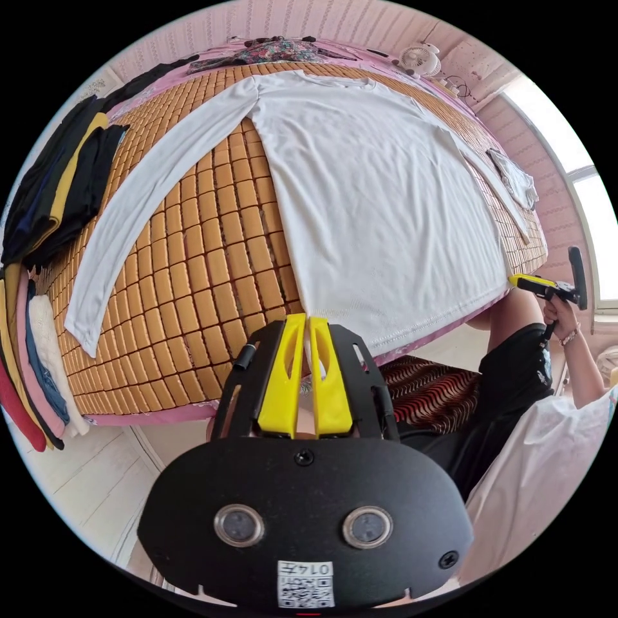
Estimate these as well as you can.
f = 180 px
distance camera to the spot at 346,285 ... 22.0 cm
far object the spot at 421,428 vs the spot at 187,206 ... The spot at 421,428
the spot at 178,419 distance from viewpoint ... 21.4 cm
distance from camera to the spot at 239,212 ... 20.2 cm
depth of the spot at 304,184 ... 21.2 cm
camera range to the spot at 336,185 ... 21.9 cm
